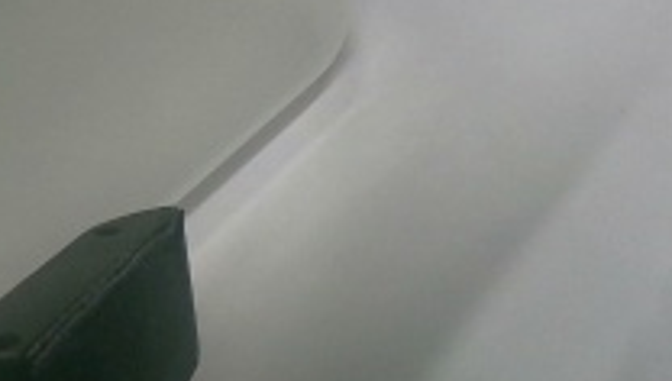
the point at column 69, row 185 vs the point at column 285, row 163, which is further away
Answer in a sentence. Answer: I think the point at column 285, row 163.
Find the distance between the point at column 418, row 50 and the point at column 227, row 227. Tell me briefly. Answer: About 6.1 cm apart.
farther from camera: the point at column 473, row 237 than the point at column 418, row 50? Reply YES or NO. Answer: NO
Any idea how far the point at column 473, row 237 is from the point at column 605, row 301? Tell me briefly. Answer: Somewhere around 2.7 cm.
